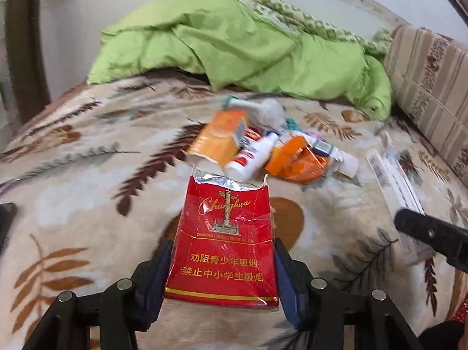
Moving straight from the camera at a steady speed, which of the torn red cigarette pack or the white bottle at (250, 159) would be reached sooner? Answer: the torn red cigarette pack
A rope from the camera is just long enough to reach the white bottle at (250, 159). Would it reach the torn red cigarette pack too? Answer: yes
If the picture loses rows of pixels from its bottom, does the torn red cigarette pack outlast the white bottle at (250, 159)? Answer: no
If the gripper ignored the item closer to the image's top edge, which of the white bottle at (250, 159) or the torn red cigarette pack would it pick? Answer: the torn red cigarette pack
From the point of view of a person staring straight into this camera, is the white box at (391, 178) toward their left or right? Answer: left
